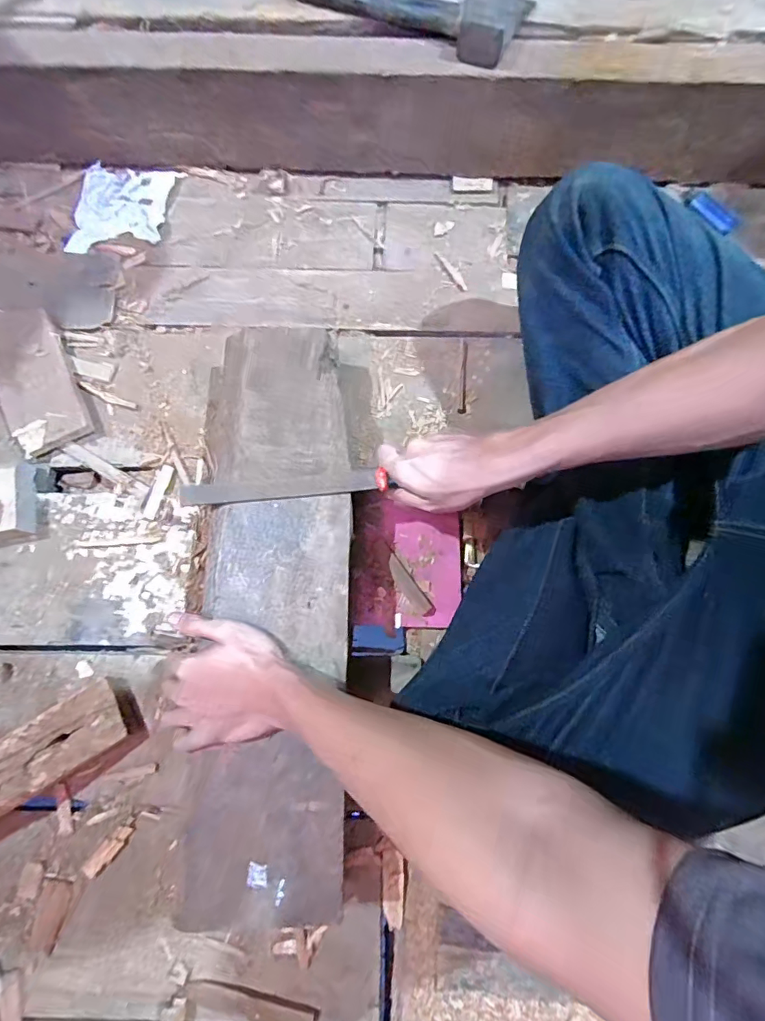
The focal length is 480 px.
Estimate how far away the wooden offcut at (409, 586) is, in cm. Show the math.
Opposite edges: (389, 548), (434, 612)
Real size: about 8.9 cm
Size in pixels = sqrt((434 - 389)^2 + (612 - 548)^2) = 78 px
Distance from the camera = focal length * real size / size in pixels = 480 * 8.9 / 78 = 54.8 cm
